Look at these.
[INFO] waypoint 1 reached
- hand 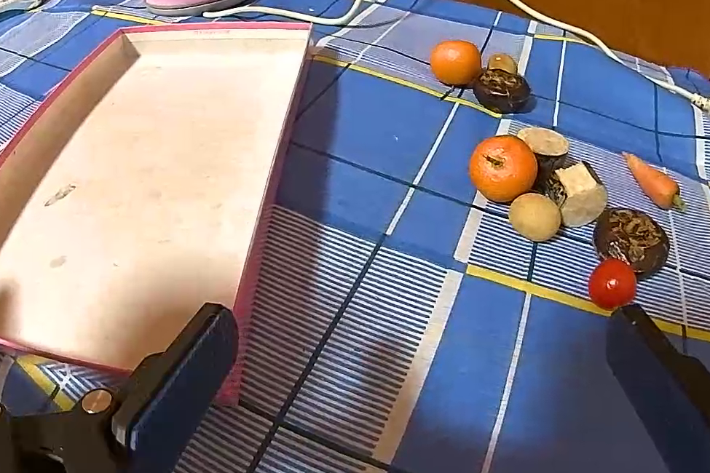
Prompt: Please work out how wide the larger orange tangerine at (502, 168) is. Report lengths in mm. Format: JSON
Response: {"result_mm": 38}

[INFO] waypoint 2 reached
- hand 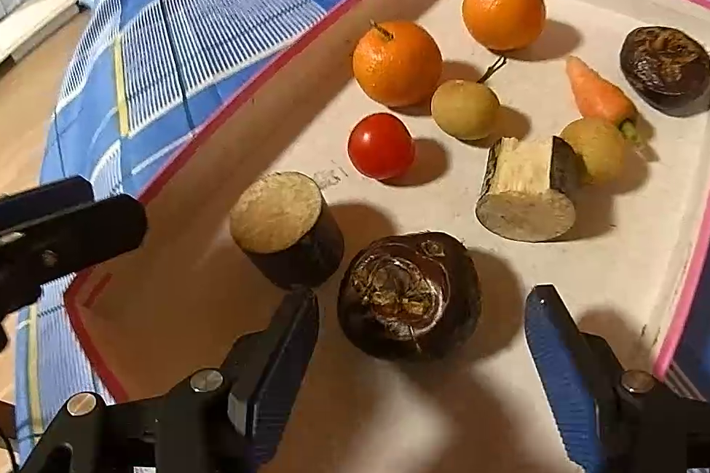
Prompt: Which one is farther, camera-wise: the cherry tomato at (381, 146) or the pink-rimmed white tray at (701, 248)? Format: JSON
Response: {"result": "cherry tomato"}

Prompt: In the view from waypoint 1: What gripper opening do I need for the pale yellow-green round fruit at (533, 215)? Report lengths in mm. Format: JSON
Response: {"result_mm": 31}

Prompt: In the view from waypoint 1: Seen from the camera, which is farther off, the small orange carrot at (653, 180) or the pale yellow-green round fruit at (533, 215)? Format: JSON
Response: {"result": "small orange carrot"}

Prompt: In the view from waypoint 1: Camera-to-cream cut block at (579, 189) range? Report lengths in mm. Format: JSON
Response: {"result_mm": 244}

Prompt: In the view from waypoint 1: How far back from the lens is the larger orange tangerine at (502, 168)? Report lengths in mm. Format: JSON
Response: {"result_mm": 248}

